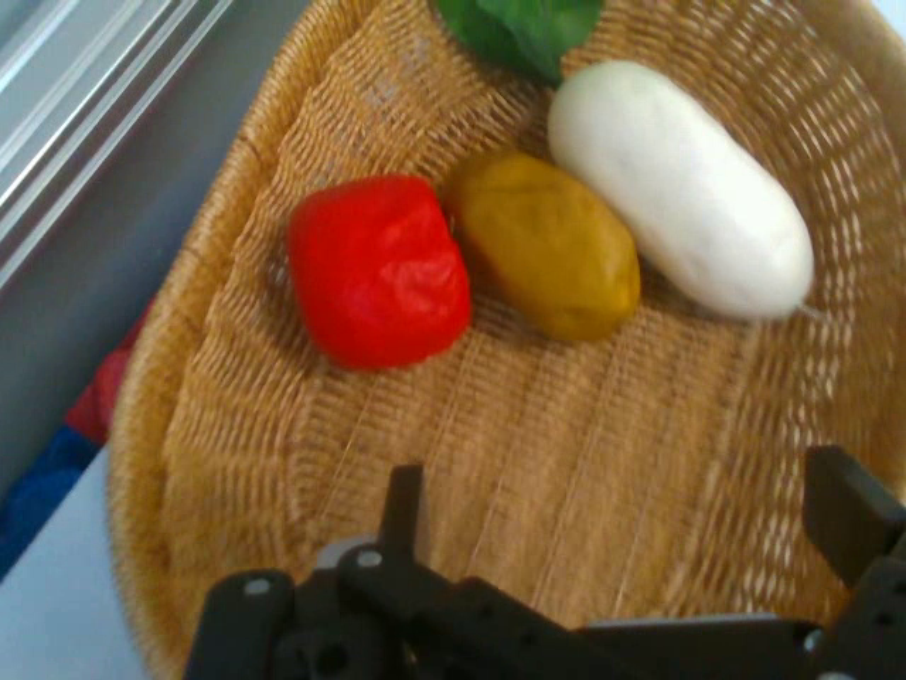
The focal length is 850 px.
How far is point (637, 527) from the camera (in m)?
0.345
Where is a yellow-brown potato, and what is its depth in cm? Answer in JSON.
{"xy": [542, 241], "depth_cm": 32.9}
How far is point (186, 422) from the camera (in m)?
0.317
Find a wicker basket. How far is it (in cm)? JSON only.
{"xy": [617, 478], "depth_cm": 35.0}
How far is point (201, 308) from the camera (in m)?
0.317
